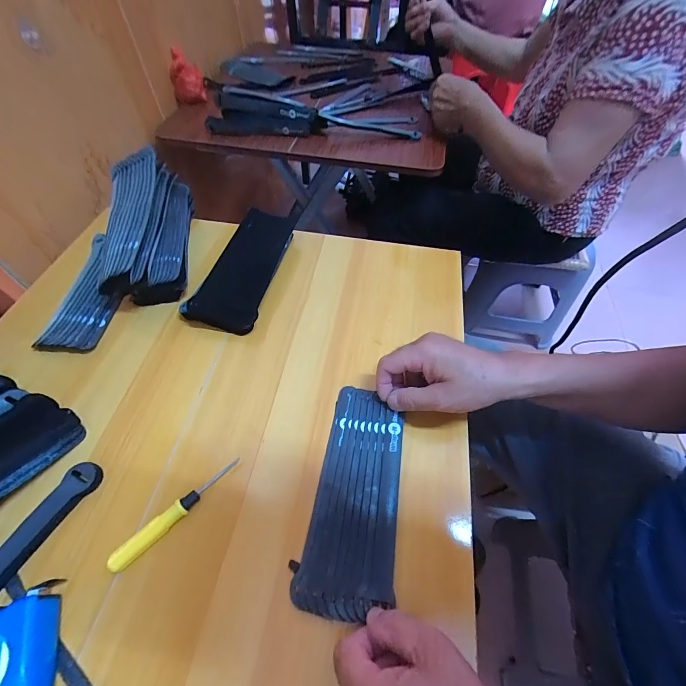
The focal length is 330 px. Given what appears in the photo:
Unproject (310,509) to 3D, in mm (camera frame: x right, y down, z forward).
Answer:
(-30, 157, 313)

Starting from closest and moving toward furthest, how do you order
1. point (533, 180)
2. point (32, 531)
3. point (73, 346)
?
point (32, 531), point (73, 346), point (533, 180)

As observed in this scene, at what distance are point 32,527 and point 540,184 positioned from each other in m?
0.737

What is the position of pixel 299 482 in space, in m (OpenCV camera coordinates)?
(-0.043, 0.136, 0.324)

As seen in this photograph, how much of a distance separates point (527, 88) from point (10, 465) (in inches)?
36.46

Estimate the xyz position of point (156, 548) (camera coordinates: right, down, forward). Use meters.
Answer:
(-0.159, 0.175, 0.283)

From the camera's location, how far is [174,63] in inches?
27.15

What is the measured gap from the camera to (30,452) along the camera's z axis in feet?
1.016

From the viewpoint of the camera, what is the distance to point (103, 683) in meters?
0.241

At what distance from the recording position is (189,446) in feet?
1.095

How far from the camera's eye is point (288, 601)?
27.0cm

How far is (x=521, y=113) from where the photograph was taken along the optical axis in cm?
61.5

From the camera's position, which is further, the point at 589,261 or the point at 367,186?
the point at 367,186

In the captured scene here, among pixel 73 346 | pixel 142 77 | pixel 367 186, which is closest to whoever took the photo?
pixel 73 346

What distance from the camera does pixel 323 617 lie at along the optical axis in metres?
0.264

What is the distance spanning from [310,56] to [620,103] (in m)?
0.777

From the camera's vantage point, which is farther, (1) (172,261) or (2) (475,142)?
(2) (475,142)

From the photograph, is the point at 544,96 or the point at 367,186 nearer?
the point at 544,96

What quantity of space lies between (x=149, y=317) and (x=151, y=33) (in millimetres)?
623

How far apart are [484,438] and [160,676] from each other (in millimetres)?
383

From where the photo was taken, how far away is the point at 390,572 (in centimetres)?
28.4

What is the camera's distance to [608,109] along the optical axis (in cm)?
44.3

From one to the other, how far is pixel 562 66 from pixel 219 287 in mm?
642
